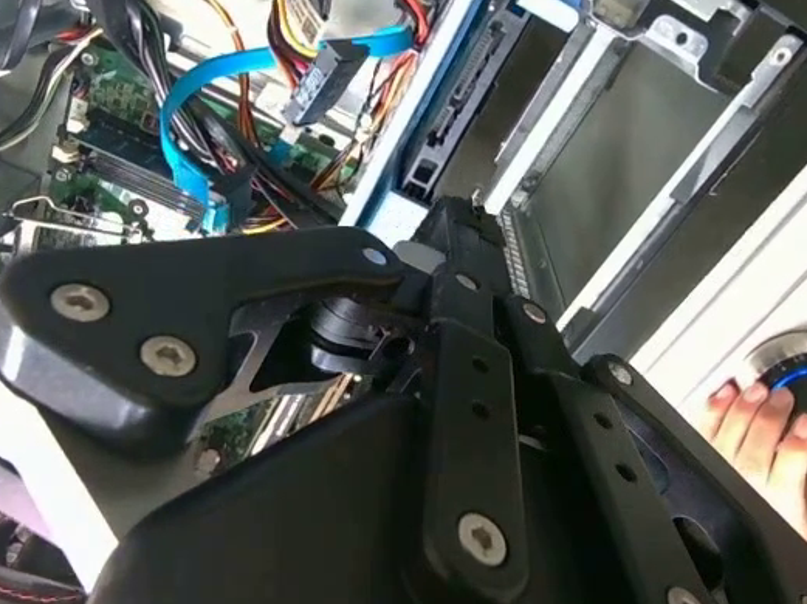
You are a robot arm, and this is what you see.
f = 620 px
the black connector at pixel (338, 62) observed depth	14 centimeters.
